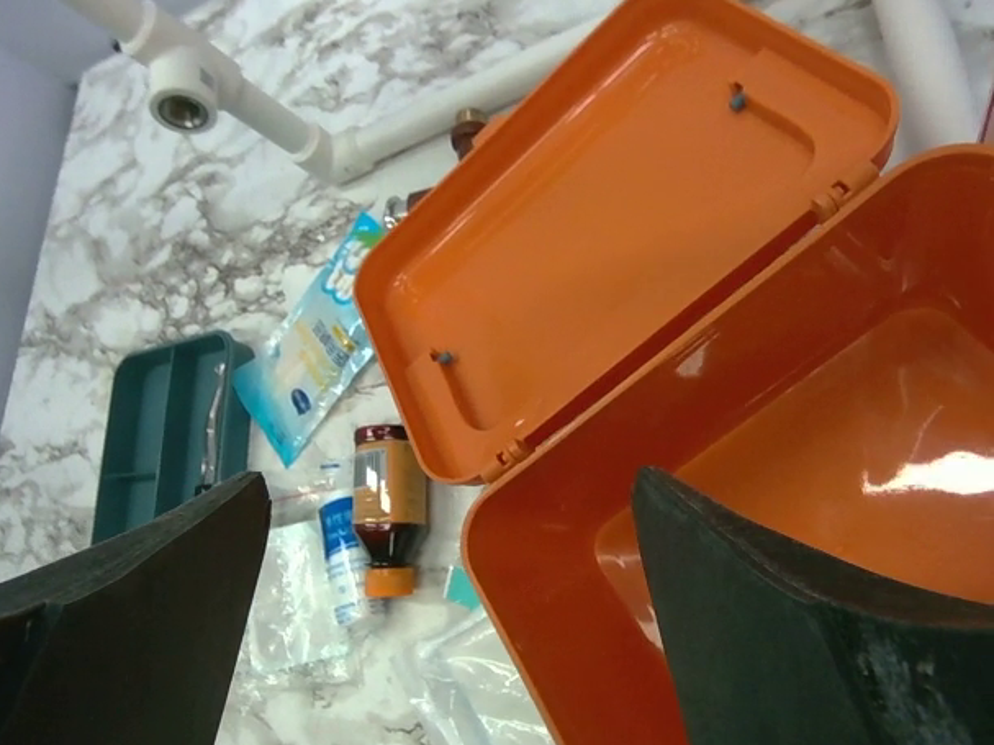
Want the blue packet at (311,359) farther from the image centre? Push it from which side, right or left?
right
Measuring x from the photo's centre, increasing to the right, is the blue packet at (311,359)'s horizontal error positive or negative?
negative
